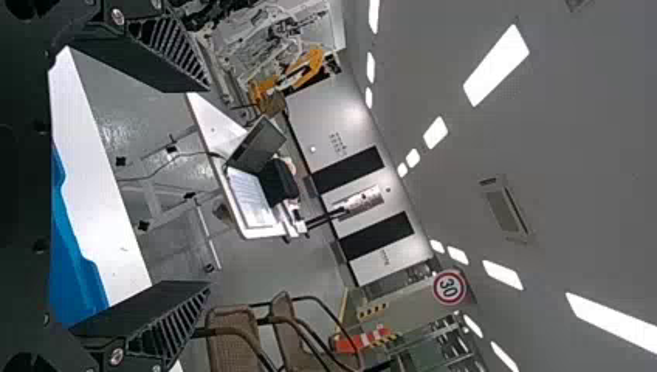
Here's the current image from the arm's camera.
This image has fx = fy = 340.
**Q: distance between pixel 273,47 and pixel 605,247? Measure in metres. Return JSON.**
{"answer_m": 4.47}

**Q: distance between pixel 626,250 and pixel 237,202? Measure in metres. Return JSON.**
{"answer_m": 2.83}

**Q: distance between pixel 364,306 and pixel 601,230? Measure in metres. Return JSON.**
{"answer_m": 6.16}

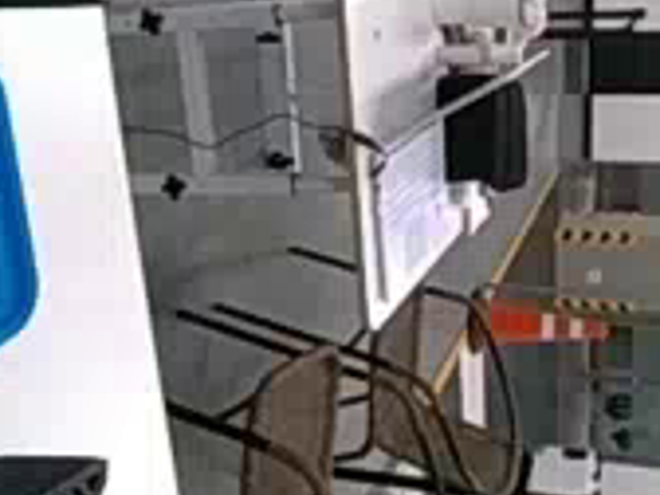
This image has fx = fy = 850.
**Q: distance between pixel 276,49 and pixel 159,13? Measure in metres. Return JSON.**
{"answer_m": 1.11}

**Q: distance between pixel 178,13 and pixel 583,123? Measure in metres. Return JSON.**
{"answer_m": 9.69}

**Q: distance between pixel 414,410 and pixel 642,371? Measure in metres. Return JSON.**
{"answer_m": 9.43}

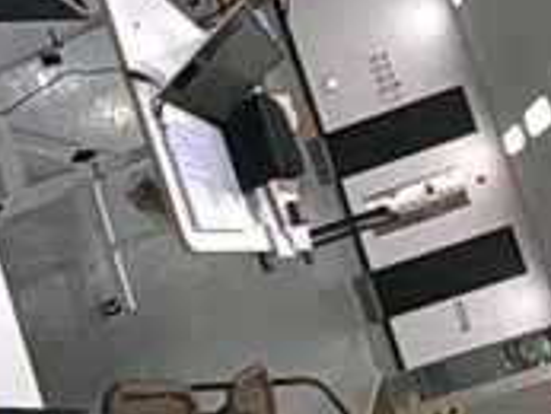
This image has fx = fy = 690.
**Q: distance between pixel 409,278 and pixel 84,386? Measure in metres. Return JSON.**
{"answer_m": 8.50}

**Q: distance between pixel 457,374 and pixel 36,335? Measure in metres. Return JSON.**
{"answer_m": 9.19}

**Q: distance between pixel 170,65 and pixel 304,329? Measure in metres. Return JSON.**
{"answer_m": 4.41}

